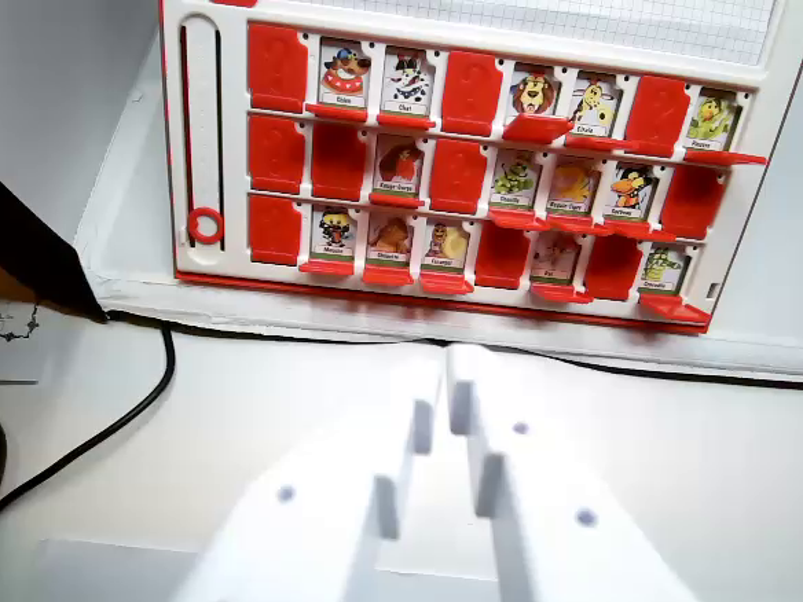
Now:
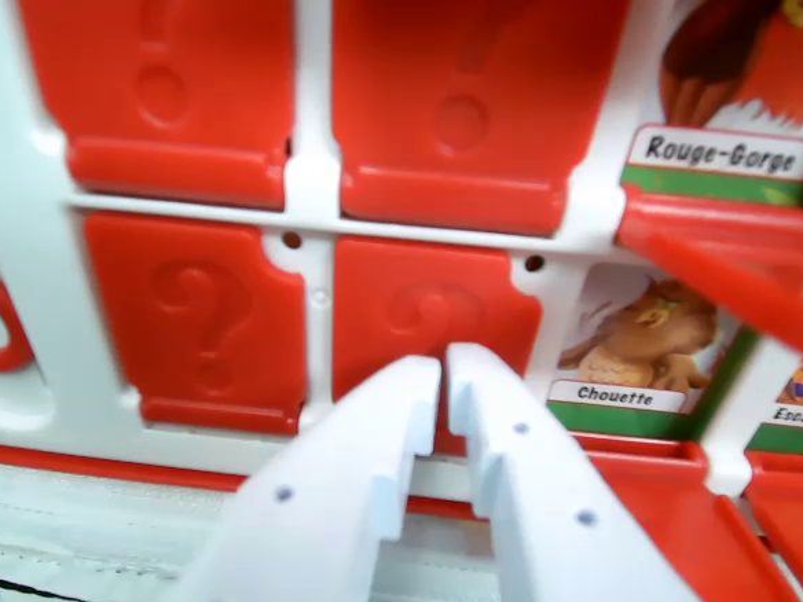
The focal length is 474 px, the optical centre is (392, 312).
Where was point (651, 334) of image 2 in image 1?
[392, 235]
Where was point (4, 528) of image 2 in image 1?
[189, 307]
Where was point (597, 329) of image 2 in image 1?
[378, 233]
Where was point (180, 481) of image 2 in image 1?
[257, 285]
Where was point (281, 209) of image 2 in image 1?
[298, 195]
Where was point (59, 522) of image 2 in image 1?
[210, 304]
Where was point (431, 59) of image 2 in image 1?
[331, 165]
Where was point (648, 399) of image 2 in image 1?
[396, 256]
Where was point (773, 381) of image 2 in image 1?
[422, 246]
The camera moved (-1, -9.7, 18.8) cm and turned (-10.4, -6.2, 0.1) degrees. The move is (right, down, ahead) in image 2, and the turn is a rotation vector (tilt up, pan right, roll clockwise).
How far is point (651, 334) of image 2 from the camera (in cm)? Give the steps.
Match in image 1: (392, 235)
Lens distortion: small
Corrected for the turn = (392, 235) rotated by (10.4, 6.2, -0.1) degrees = (445, 142)
Shift in x = 445 - 651 = -206 px
Pixels from centre = 445 - 392 = 53 px
Depth = (focal length · move right - pixels from centre · move ahead) / shift = (474 · (-1) - 53 · 18.8) / (-206) = (-474 - 996.4) / (-206) = -1470.4 / (-206) = 7.1 cm
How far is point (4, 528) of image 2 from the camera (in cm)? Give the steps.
Match in image 1: (189, 307)
Lens distortion: small
Corrected for the turn = (189, 307) rotated by (10.4, 6.2, -0.1) degrees = (244, 222)
Shift in y = 222 - 528 = -306 px
Pixels from centre = 222 - 312 = -90 px
Depth = (focal length · move down - pixels from centre · move ahead) / shift = (474 · (-9.7) - (-90) · 18.8) / (-306) = (-4597.8 - (-1692)) / (-306) = -2905.8 / (-306) = 9.5 cm
